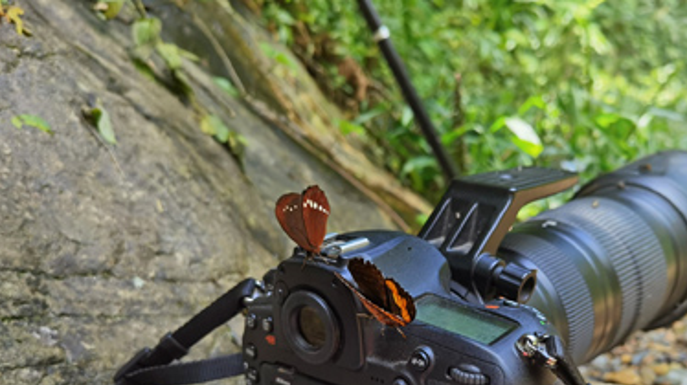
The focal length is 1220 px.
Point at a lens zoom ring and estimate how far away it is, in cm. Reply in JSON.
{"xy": [625, 257], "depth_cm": 74.1}
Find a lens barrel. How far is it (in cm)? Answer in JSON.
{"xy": [636, 248], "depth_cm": 75.2}
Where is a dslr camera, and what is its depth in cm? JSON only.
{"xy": [460, 354], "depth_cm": 55.1}
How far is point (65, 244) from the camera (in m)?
0.721
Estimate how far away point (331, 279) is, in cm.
56.2
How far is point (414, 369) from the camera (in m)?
0.562
